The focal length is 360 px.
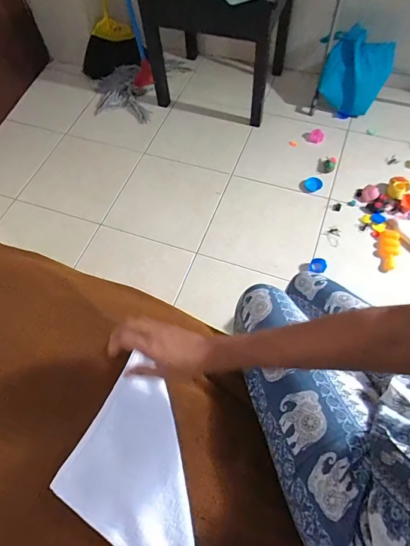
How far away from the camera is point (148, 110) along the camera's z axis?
1740mm

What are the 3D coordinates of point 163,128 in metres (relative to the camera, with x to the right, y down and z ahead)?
(-0.200, -0.697, 1.730)

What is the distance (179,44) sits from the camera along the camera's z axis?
6.223 ft

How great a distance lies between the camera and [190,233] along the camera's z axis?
1.439 meters

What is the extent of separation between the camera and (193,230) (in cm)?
143.7

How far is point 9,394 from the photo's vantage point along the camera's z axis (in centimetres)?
53.1

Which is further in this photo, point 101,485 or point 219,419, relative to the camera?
point 219,419

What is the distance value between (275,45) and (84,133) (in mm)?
929

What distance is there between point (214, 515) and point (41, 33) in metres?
2.126

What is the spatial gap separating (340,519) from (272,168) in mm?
1520

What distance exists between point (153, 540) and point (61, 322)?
0.327 metres

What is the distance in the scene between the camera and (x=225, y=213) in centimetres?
135.0

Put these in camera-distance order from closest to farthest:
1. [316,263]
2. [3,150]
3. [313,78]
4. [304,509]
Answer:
1. [304,509]
2. [316,263]
3. [3,150]
4. [313,78]

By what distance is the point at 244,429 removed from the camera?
0.557 m

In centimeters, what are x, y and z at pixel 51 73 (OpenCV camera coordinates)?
(-77.5, -100.5, 181.2)

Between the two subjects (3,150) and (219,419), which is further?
(3,150)

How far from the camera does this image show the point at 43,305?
591 mm

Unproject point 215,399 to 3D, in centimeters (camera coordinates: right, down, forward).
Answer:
(1.6, 19.3, 55.0)

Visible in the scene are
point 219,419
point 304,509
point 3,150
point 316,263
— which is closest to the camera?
point 304,509

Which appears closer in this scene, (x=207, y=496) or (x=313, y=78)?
(x=207, y=496)

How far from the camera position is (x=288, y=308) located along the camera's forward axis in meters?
0.590

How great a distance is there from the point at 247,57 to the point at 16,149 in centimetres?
122.2

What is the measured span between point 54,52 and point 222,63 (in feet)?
2.768
